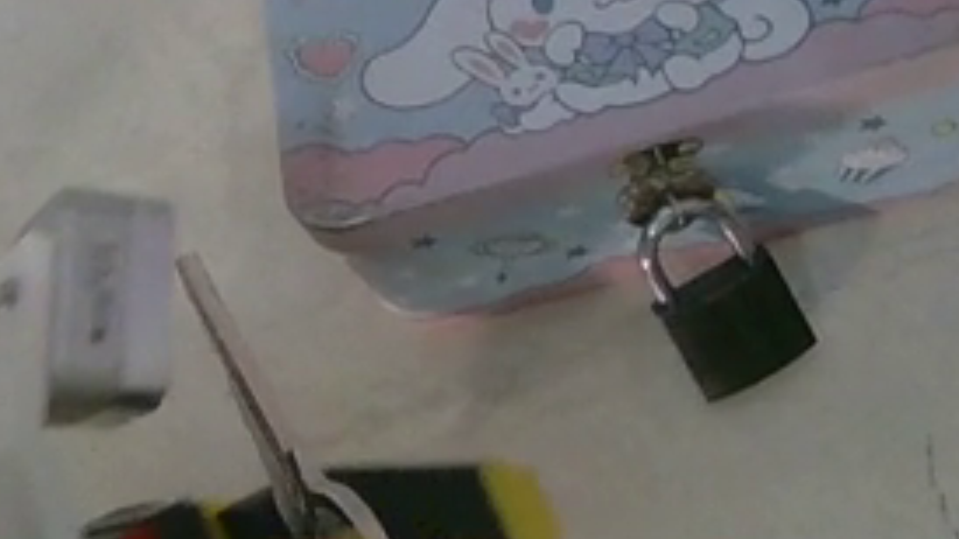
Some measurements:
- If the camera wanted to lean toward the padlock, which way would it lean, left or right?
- right
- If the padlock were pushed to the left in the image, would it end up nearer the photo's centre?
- yes
